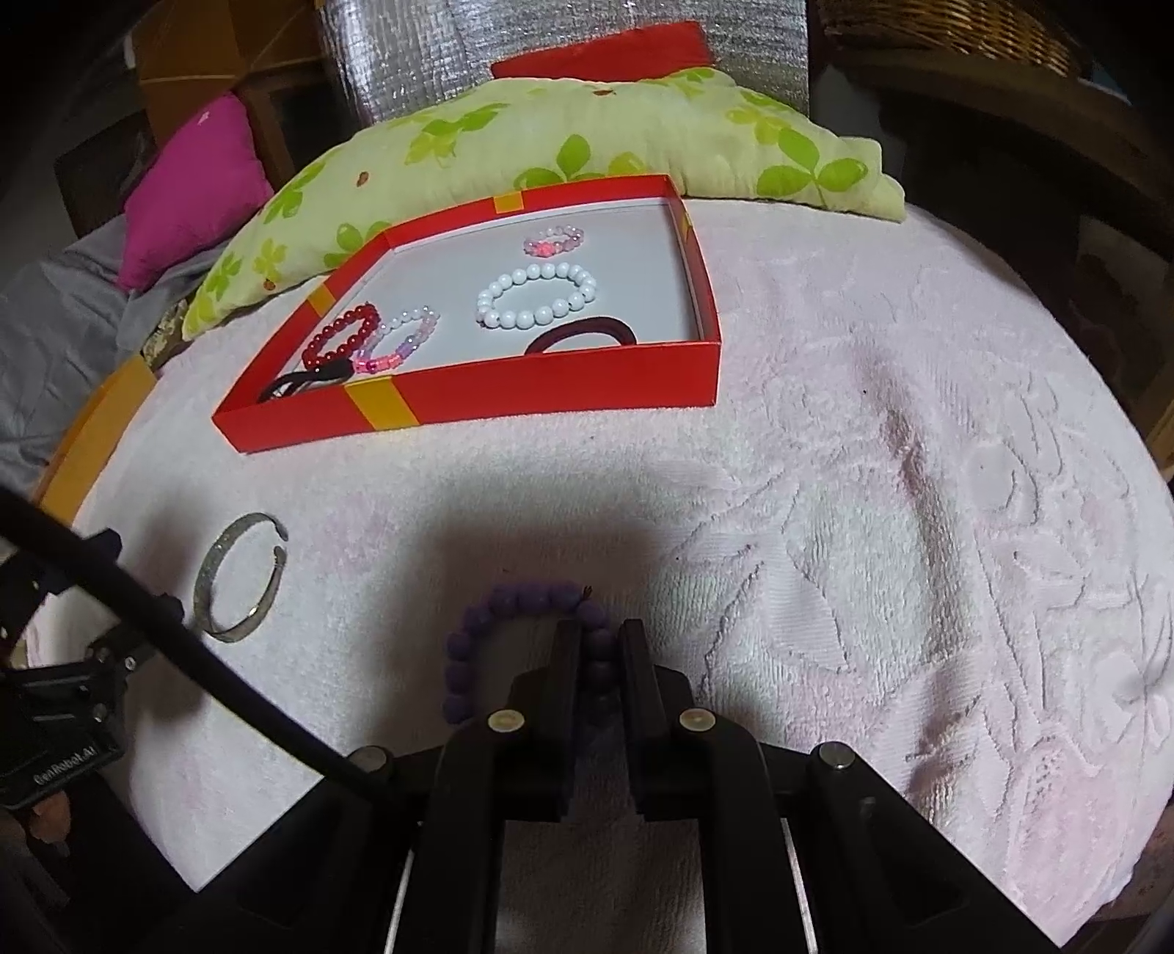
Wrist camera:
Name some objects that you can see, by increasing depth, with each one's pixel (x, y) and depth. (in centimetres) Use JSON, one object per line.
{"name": "red box", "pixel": [677, 373], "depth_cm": 15.7}
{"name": "dark hair tie", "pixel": [614, 328], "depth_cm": 19.6}
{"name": "white bead bracelet", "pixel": [487, 315], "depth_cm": 21.2}
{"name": "pink clear bead bracelet", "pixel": [362, 362], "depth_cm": 21.7}
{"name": "dark hair tie", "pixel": [335, 370], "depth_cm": 21.8}
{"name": "red bead bracelet", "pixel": [366, 312], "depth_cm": 25.5}
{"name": "pink clear bead bracelet", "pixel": [552, 241], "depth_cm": 27.1}

